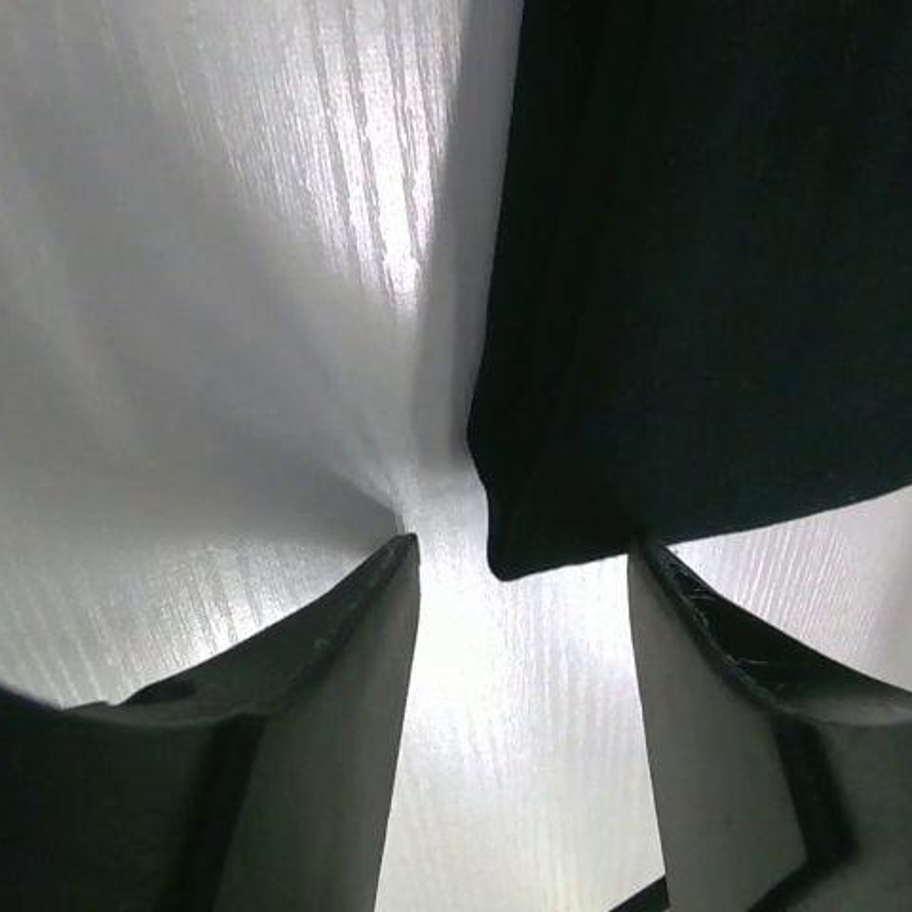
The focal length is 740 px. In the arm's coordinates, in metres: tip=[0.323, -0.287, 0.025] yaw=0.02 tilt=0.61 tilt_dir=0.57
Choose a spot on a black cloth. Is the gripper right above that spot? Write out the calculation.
Black cloth: pixel (814, 247)
Where the gripper would land: (518, 539)
Gap right in the image: about 0.067 m
Gap up in the image: about 0.050 m
Image right, in the arm's axes = (cos(yaw), sin(yaw)) = (cos(0.02), sin(0.02)) = (1.000, 0.020)
Image up, in the arm's axes = (-sin(yaw), cos(yaw)) = (-0.020, 1.000)
Move = gap right * image right + gap up * image up = 0.067 * (1.000, 0.020) + 0.050 * (-0.020, 1.000) = (0.066, 0.051) m
Goal = tip + move = (0.323, -0.287) + (0.066, 0.051) = (0.389, -0.236) m
Length of the move = sqrt(0.066^2 + 0.051^2) = 0.083 m
Lined up (within 0.02 m)? 0.083 >= 0.02, so no
